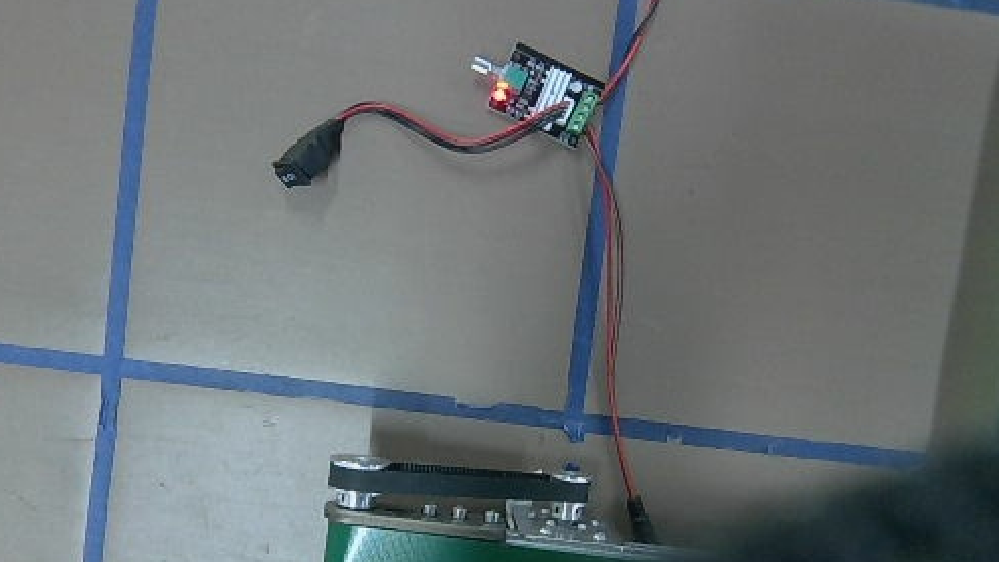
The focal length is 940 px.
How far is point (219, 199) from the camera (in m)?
0.475
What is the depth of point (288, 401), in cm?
48.1
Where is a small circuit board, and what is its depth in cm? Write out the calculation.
Pixel: (530, 81)
Edges: (491, 69), (592, 117)
Size in the image = √((592 - 491)² + (117 - 69)²) = 112 px
Real size ≈ 5.6 cm
Distance from the camera = focal length · real size / size in the image = 940 · 5.6 / 112 = 47.0 cm
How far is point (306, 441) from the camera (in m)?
0.483
